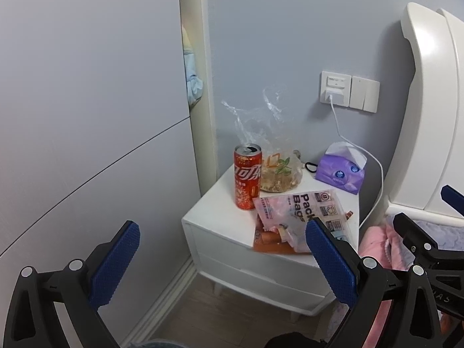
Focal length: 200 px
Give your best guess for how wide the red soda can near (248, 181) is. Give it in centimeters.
About 5.5 centimeters across.
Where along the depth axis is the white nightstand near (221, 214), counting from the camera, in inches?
I'd say 17.9 inches.
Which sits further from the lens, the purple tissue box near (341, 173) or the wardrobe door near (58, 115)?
The purple tissue box lies farther out.
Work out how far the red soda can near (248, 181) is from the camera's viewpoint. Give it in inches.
16.4 inches or so.
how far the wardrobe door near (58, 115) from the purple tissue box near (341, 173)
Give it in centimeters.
Just about 64.2 centimeters.
